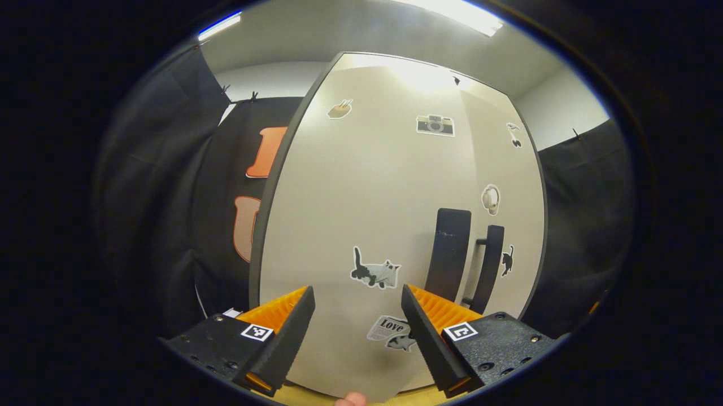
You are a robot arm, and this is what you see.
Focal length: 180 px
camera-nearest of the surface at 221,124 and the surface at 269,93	the surface at 221,124
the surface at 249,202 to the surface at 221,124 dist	628 mm
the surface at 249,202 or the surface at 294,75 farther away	the surface at 294,75
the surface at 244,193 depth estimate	688 mm
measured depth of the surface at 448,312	90 mm
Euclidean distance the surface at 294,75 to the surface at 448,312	1666 mm
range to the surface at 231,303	563 mm
